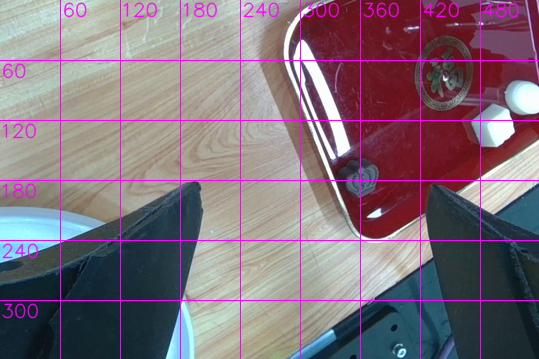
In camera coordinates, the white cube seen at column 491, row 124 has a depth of 0.307 metres.
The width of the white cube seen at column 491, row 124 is 0.030 metres.
